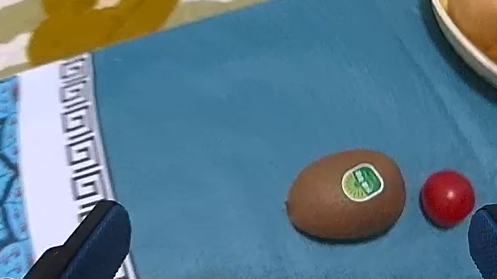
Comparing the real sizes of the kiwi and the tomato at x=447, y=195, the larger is the kiwi.
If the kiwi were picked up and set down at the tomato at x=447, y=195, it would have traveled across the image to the right.
